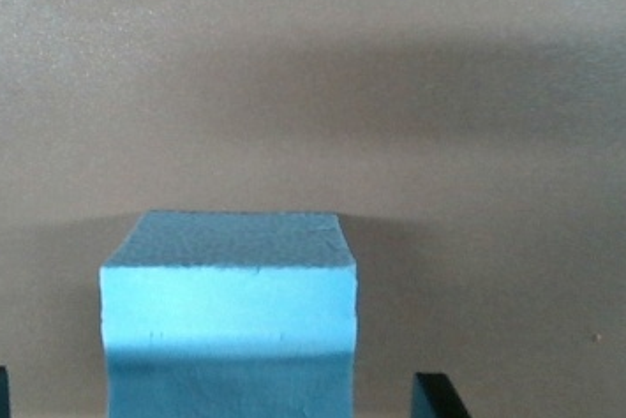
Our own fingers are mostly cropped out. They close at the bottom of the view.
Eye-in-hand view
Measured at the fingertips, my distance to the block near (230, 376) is 0.023 metres.
